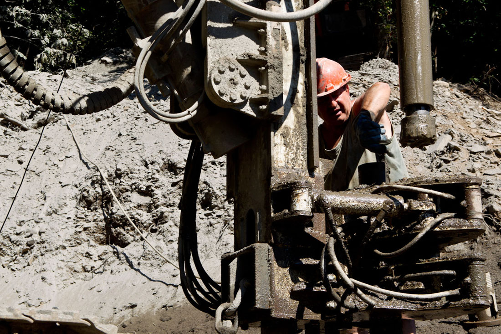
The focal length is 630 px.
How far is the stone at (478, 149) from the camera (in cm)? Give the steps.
Endpoints: (469, 150), (486, 146)
Real size ≈ 27.3 cm
Size in pixels = √((486 - 469)² + (150 - 146)²) = 17 px
Distance from the camera = focal length × real size / size in pixels = 630 × 27.3 / 17 = 1011.7 cm
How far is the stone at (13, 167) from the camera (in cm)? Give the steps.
Endpoints: (4, 168), (22, 167)
Real size ≈ 33.6 cm
Size in pixels = √((22 - 4)² + (168 - 167)²) = 18 px
Distance from the camera = focal length × real size / size in pixels = 630 × 33.6 / 18 = 1176.0 cm
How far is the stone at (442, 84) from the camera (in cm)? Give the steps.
Endpoints: (432, 82), (449, 85)
Real size ≈ 34.6 cm
Size in pixels = √((449 - 432)² + (85 - 82)²) = 17 px
Distance from the camera = focal length × real size / size in pixels = 630 × 34.6 / 17 = 1282.2 cm
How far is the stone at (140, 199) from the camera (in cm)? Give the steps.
Endpoints: (130, 195), (150, 202)
Real size ≈ 34.0 cm
Size in pixels = √((150 - 130)² + (202 - 195)²) = 21 px
Distance from the camera = focal length × real size / size in pixels = 630 × 34.0 / 21 = 1020.0 cm
